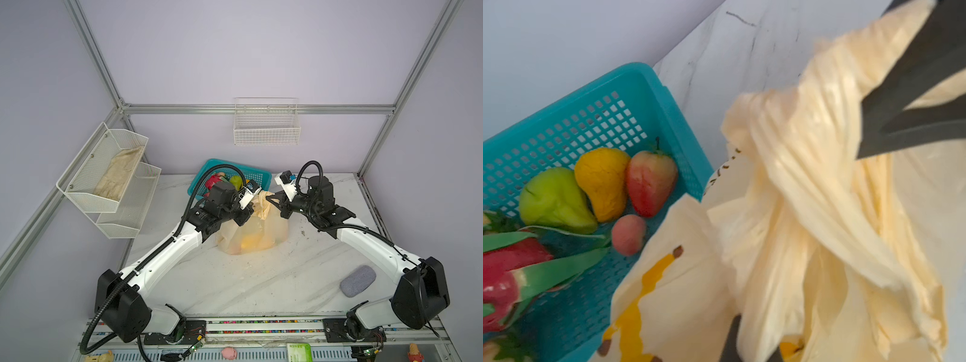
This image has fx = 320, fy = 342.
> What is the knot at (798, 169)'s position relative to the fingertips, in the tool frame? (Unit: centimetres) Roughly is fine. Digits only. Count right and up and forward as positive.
[+1, +5, +0]
